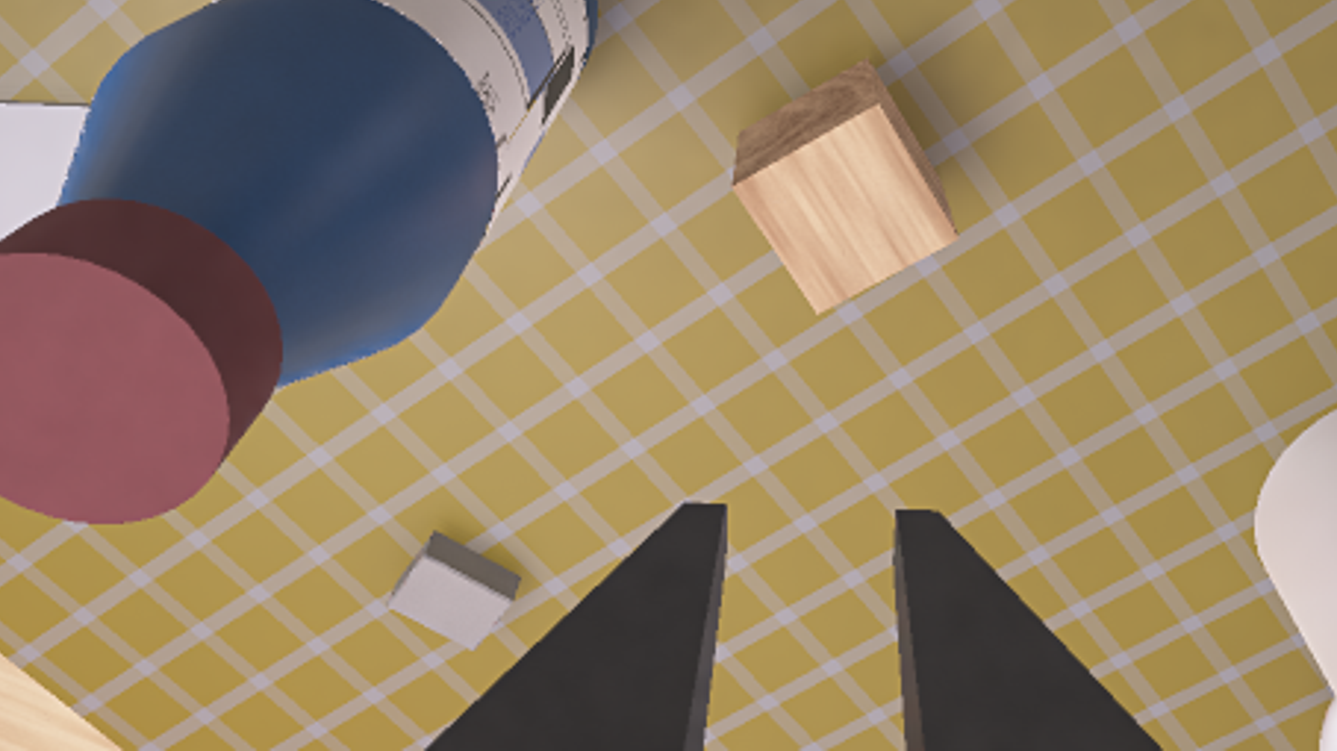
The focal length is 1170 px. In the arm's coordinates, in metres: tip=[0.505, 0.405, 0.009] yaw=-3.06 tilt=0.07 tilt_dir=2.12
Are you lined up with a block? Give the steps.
Block: pixel (840, 187)
Spot straight below the gripper: (802, 195)
Offset right in the picture: about 0.007 m
Offset up in the picture: about 0.002 m
Picture right, in the arm's axes = (cos(yaw), sin(yaw)) = (cos(-3.06), sin(-3.06)) = (-0.997, -0.082)
Picture up, in the arm's axes = (-sin(yaw), cos(yaw)) = (0.082, -0.997)
Move = offset right * picture right + offset up * picture up = 0.007 * (-0.997, -0.082) + 0.002 * (0.082, -0.997) = (-0.007, -0.003) m
Goal = tip + move = (0.505, 0.405) + (-0.007, -0.003) = (0.498, 0.402) m
Distance to move = sqrt((-0.007)^2 + (-0.003)^2) = 0.008 m
Lined up (within 0.02 m)? 0.008 < 0.02, so yes
